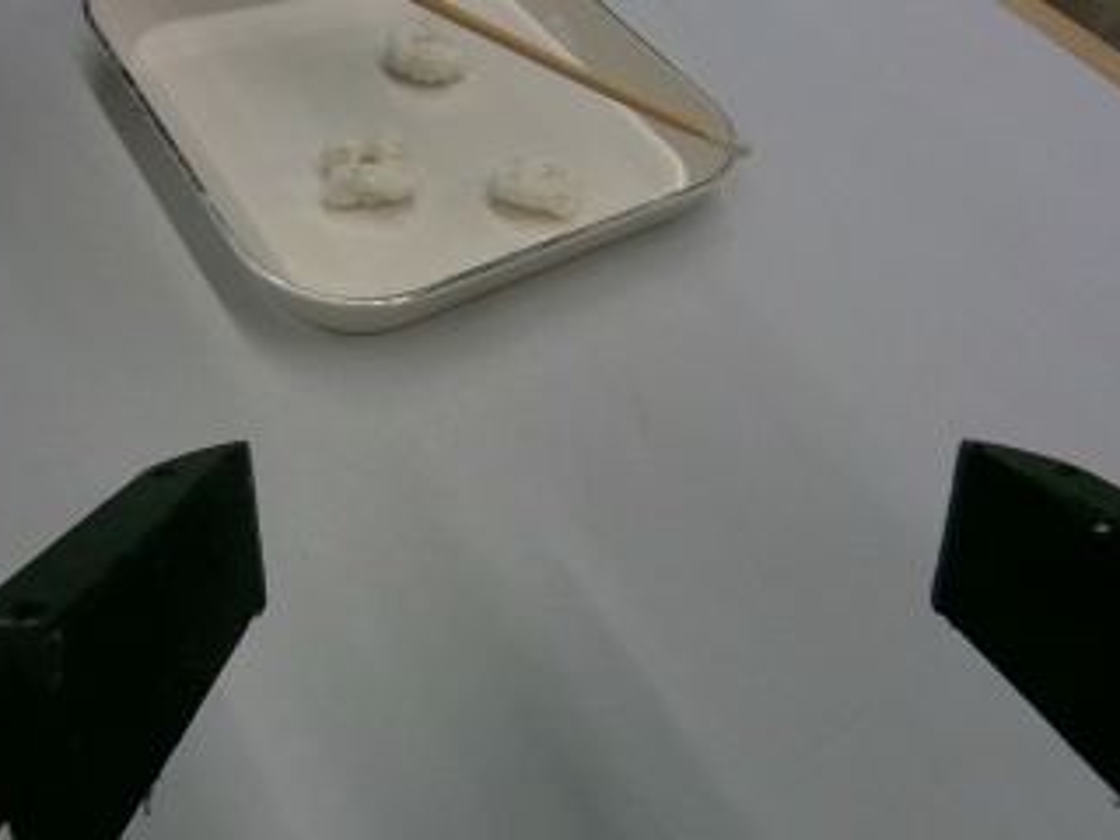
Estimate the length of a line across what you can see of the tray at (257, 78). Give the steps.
True size ≈ 15.1 cm
Opposite edges: (183, 166), (726, 166)
Size in pixels = 726 - 183 = 543 px
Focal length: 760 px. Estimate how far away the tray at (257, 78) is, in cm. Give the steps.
Distance = focal length × true size / size in pixels = 760 × 15.1 / 543 = 21.1 cm
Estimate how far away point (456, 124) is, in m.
0.23
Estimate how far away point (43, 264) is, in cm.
17.6
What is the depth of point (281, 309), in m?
0.18
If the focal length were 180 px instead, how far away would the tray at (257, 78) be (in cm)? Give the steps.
Distance = focal length × true size / size in pixels = 180 × 15.1 / 543 = 5.0 cm
